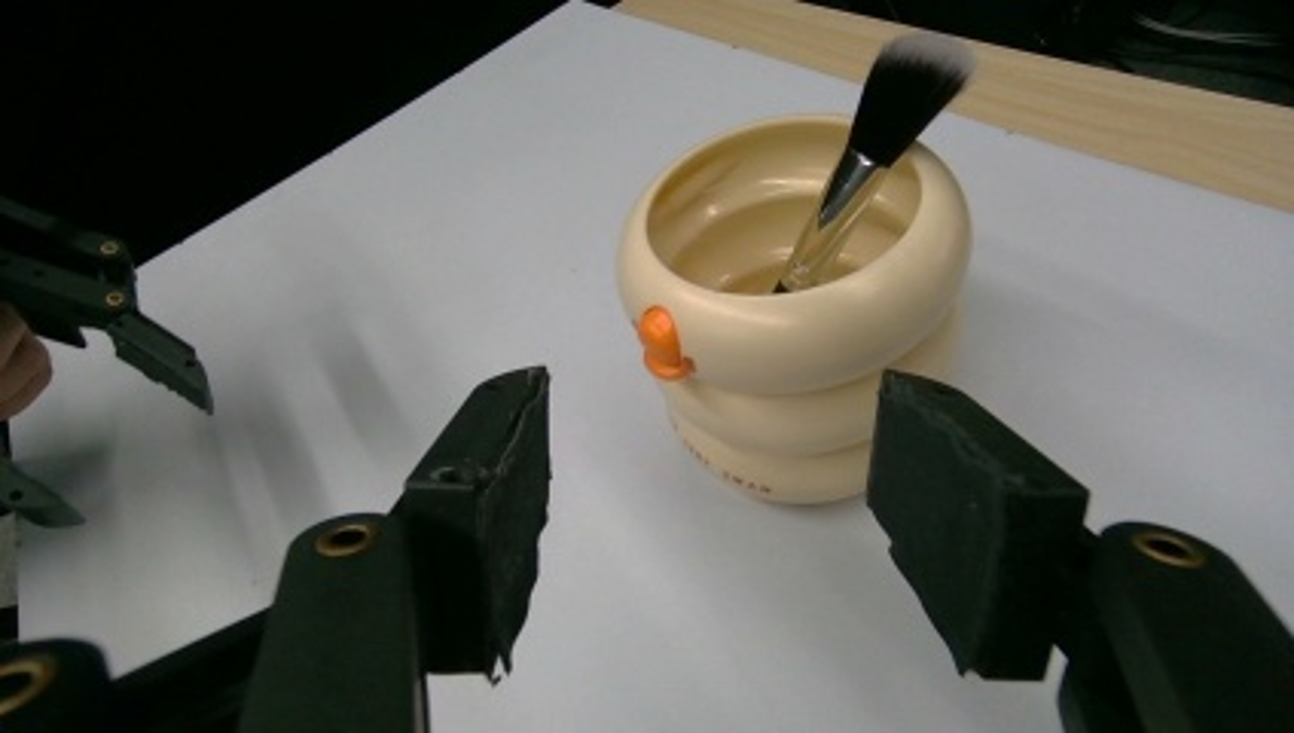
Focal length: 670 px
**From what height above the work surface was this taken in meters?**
The camera is at 0.224 m.

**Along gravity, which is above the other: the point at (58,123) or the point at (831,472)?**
It's the point at (58,123).

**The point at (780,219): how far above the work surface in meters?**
Its height is 0.060 m.

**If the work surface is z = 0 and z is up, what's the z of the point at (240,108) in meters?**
Its height is 0.035 m.

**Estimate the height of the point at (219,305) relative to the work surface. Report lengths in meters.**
Its height is 0.000 m.

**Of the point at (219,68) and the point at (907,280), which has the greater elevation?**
It's the point at (907,280).

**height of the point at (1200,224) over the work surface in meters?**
Its height is 0.000 m.

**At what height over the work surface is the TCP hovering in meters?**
The drop is 0.133 m.

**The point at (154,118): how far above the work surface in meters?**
It's 0.057 m up.

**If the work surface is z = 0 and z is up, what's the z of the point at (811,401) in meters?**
Its height is 0.066 m.

